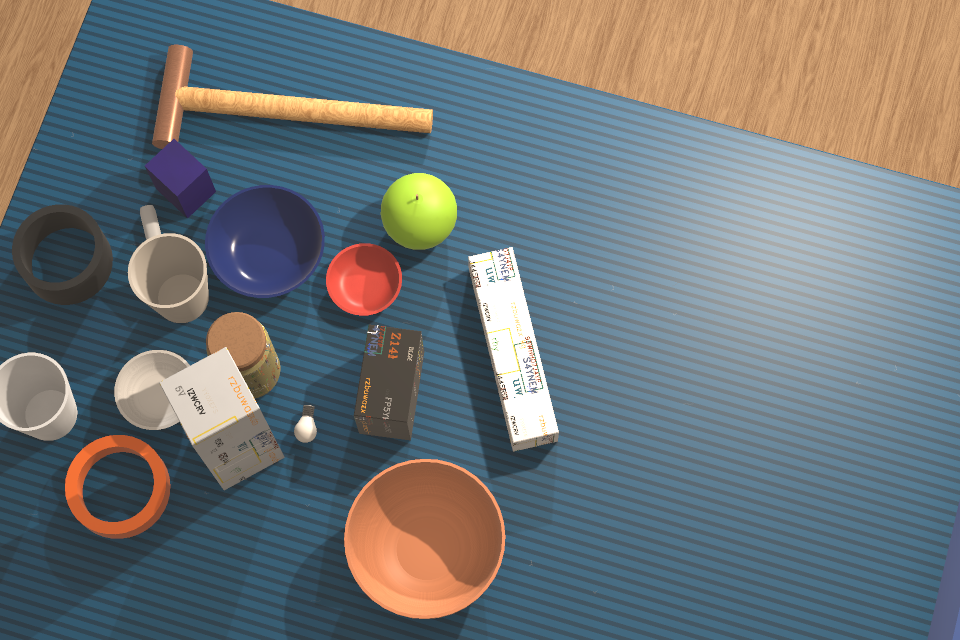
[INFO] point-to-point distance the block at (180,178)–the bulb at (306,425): 0.28 m.
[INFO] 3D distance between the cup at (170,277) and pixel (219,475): 0.24 m.
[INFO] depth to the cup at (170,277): 1.88 m.
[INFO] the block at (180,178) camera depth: 1.85 m.
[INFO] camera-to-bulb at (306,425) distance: 1.82 m.
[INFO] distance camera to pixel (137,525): 1.79 m.
